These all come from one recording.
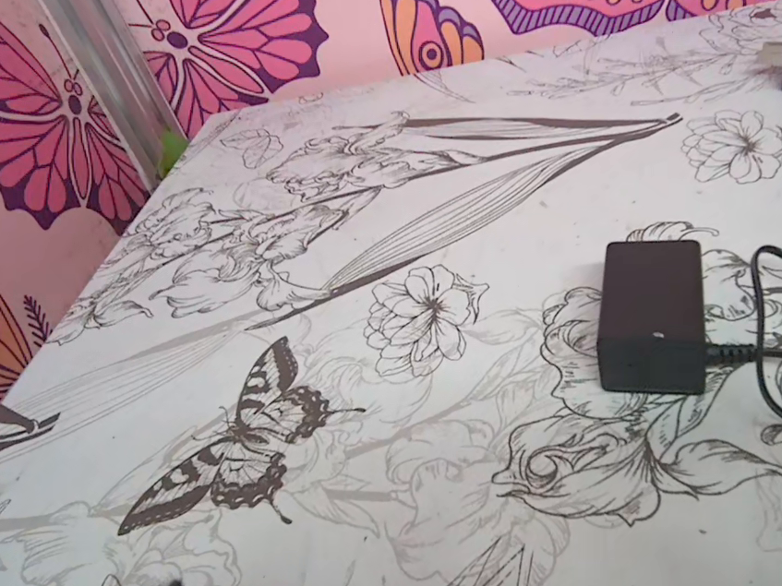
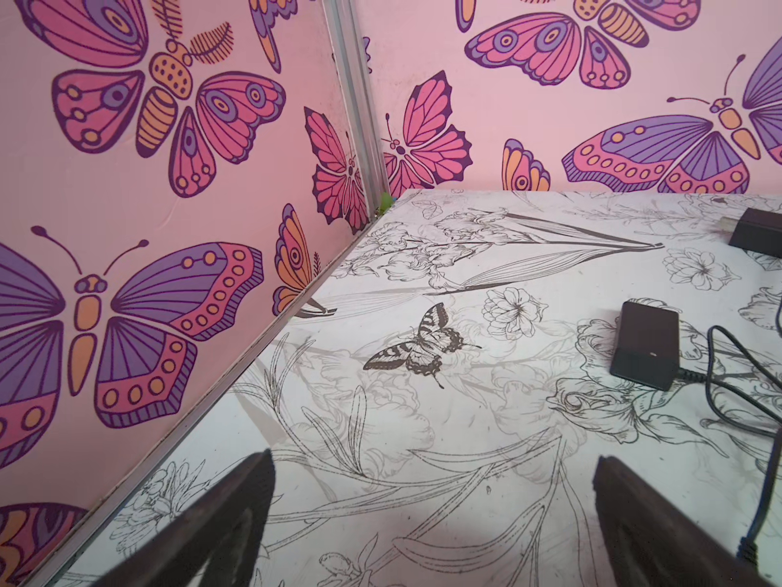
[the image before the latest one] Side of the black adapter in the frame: right.
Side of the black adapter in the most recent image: right.
